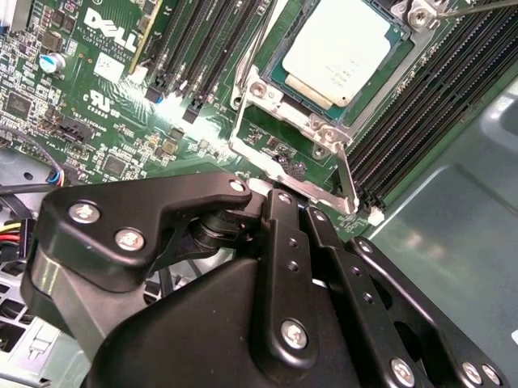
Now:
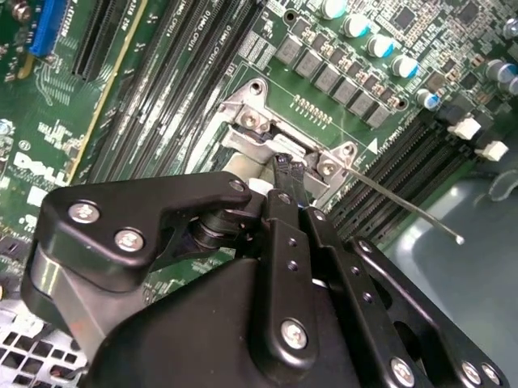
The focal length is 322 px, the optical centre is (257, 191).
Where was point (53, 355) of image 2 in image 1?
hidden
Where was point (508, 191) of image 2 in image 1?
out of view
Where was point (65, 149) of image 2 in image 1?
[139, 3]
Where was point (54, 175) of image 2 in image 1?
[125, 38]
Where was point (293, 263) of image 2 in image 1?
on the gripper
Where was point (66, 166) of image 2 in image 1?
[139, 25]
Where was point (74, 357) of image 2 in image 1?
hidden
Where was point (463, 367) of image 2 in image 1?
on the gripper
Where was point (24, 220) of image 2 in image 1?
[88, 97]
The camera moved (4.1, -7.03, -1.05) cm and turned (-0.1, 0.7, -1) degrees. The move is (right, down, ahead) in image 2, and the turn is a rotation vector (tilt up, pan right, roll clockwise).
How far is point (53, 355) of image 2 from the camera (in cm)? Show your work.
In image 1: hidden, so can't triangulate
Estimated depth ≈ 24.5 cm
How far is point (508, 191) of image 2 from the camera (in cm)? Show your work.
In image 1: out of view, so can't triangulate
Estimated depth ≈ 14.8 cm
